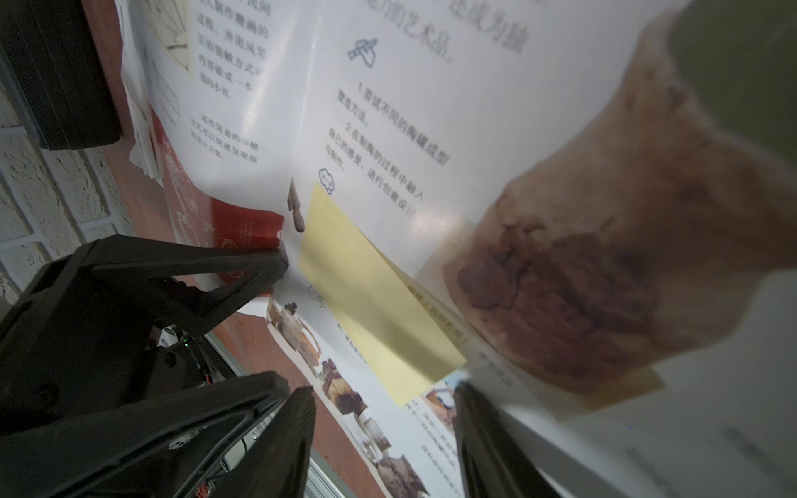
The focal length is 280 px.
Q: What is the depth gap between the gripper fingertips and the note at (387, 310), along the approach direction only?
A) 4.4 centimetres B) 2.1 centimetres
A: B)
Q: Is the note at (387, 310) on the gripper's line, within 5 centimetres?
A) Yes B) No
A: A)
